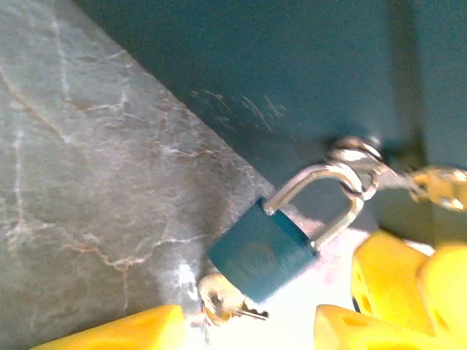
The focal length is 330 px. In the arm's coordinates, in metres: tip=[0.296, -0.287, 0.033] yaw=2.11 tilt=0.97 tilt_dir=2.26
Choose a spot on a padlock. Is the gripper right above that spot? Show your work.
Padlock: pixel (265, 249)
Where the gripper would land: (191, 294)
Gap right in the image: about 0.005 m
Gap up in the image: about 0.022 m
Image right, in the arm's axes = (cos(yaw), sin(yaw)) = (cos(2.11), sin(2.11)) = (-0.513, 0.858)
Image up, in the arm's axes = (-sin(yaw), cos(yaw)) = (-0.858, -0.513)
Move = gap right * image right + gap up * image up = 0.005 * (-0.513, 0.858) + 0.022 * (-0.858, -0.513) = (-0.021, -0.007) m
Goal = tip + move = (0.296, -0.287) + (-0.021, -0.007) = (0.275, -0.294) m
Distance to move = sqrt((-0.021)^2 + (-0.007)^2) = 0.022 m
Lined up (within 0.02 m)? 0.022 >= 0.02, so no
